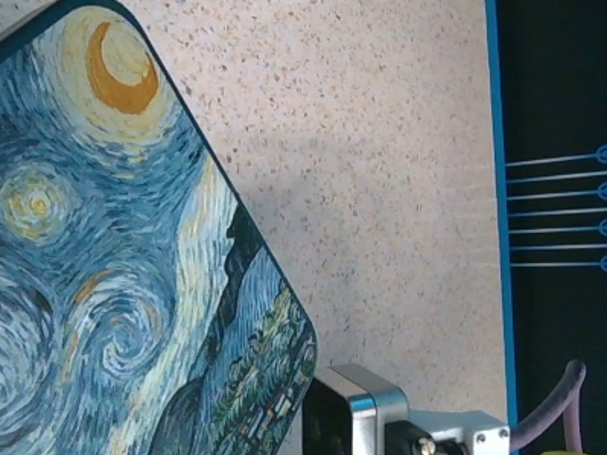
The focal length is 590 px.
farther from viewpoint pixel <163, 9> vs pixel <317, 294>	Pixel <317, 294>.
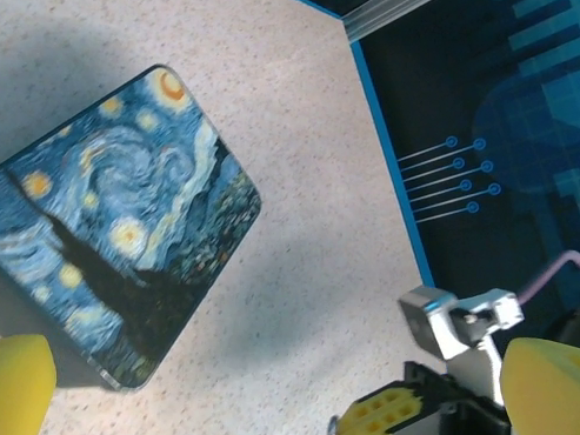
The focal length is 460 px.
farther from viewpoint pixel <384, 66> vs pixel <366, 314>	Pixel <384, 66>.
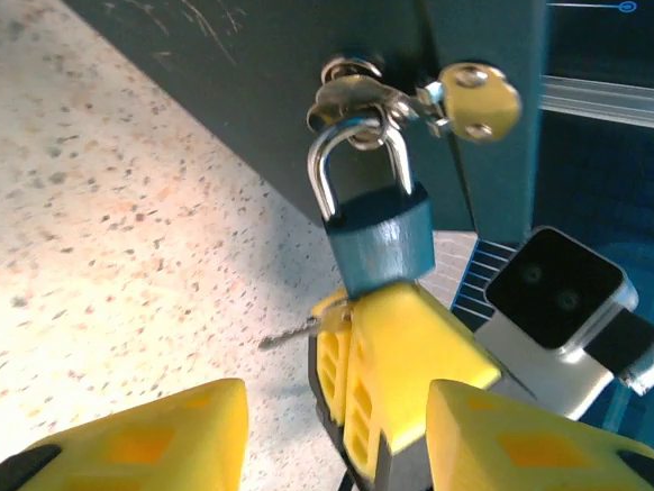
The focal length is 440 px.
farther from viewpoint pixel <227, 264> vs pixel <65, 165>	Pixel <227, 264>.
